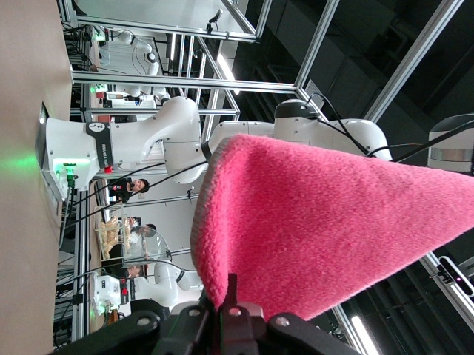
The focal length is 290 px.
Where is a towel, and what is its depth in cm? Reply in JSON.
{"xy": [319, 230], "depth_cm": 15.6}
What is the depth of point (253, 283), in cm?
15.1
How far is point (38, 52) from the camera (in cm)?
73.2
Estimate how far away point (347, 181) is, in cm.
15.8
